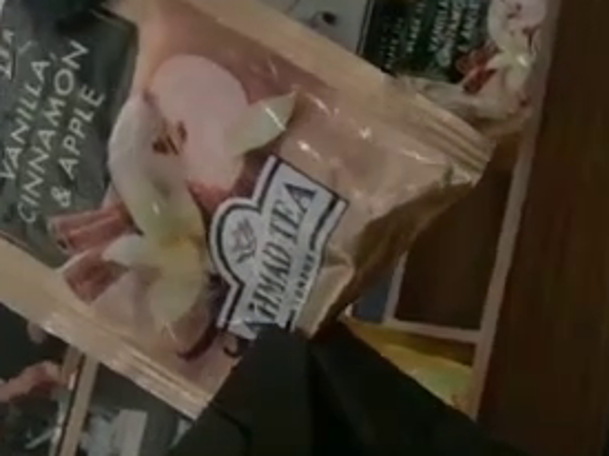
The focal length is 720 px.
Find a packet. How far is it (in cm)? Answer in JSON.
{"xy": [209, 171], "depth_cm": 10.9}
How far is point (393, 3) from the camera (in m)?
0.295
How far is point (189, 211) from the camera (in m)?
0.112
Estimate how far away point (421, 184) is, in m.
0.096
